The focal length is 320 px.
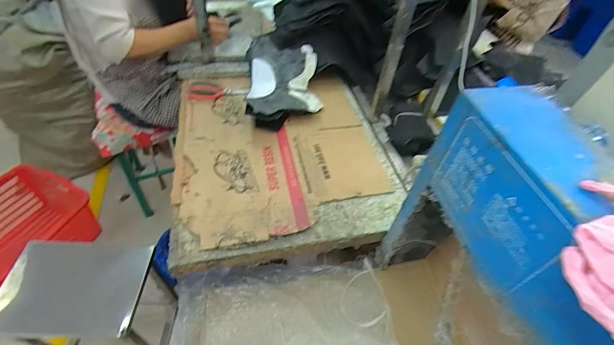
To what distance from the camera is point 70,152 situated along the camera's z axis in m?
1.489

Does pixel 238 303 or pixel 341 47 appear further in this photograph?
pixel 341 47

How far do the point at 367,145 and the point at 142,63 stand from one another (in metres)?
0.737

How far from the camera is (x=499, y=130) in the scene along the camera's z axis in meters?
0.362

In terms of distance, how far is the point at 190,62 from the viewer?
3.376ft

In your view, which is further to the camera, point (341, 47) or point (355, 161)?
point (341, 47)

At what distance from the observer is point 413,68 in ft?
3.296

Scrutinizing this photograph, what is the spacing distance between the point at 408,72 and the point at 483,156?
0.699 metres

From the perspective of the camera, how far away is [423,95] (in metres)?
0.998

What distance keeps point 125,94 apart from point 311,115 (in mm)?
619

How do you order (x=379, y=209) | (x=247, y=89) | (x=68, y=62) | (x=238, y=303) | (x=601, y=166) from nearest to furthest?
(x=601, y=166) → (x=238, y=303) → (x=379, y=209) → (x=247, y=89) → (x=68, y=62)

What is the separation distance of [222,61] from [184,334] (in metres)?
0.780

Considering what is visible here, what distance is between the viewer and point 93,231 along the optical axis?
1368 millimetres

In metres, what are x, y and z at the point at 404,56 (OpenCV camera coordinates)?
(0.301, -0.358, 1.005)

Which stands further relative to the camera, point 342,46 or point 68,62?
point 68,62

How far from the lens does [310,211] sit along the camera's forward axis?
0.690m

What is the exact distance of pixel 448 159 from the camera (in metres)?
0.448

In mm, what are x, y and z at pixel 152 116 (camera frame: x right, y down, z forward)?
(-520, -188, 1090)

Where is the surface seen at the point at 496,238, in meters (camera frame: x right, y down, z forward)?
(0.222, 0.077, 0.380)

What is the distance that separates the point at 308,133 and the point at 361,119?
0.557 feet

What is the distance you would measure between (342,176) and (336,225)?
13.7 cm

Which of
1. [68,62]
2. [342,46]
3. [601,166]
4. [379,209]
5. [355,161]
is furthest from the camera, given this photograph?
[68,62]

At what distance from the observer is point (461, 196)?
1.410ft
